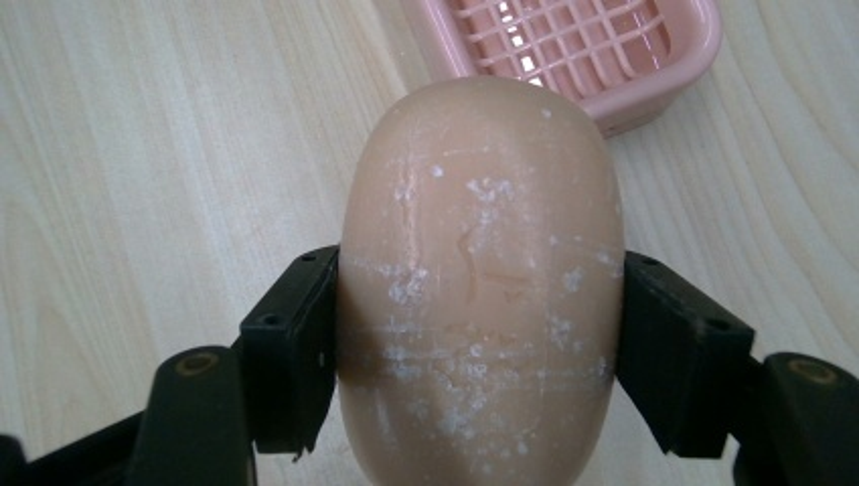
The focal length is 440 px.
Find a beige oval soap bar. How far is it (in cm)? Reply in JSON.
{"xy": [481, 248], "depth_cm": 7.2}
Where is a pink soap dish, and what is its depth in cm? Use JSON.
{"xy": [616, 53], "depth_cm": 15.1}
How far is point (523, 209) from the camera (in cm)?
7.3
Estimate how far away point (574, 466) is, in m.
0.077
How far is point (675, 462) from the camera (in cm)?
15.6
